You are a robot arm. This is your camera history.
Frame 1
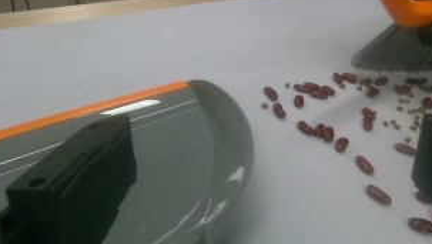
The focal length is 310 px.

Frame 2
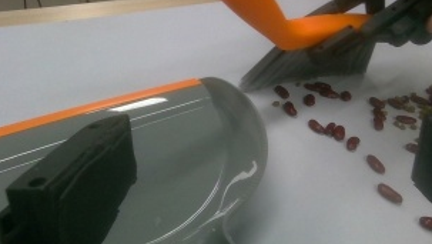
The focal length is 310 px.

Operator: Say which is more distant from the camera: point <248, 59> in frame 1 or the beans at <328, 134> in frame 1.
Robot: The farther one is point <248, 59> in frame 1.
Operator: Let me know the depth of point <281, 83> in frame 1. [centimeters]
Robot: Estimated at 29.0 cm.
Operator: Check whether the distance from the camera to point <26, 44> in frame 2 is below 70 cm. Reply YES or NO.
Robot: YES.
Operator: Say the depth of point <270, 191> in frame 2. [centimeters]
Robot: I'd say 19.3 cm.
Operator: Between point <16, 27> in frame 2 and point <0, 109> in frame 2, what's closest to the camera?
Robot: The closer one is point <0, 109> in frame 2.
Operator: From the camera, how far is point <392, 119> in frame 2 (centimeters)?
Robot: Estimated at 25.9 cm.
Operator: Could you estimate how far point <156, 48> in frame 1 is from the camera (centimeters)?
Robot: I'd say 32.4 cm.
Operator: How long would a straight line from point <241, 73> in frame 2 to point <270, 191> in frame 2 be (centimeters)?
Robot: My estimate is 13.8 cm.
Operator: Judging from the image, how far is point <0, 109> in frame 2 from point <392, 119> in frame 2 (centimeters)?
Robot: Around 31.1 cm.
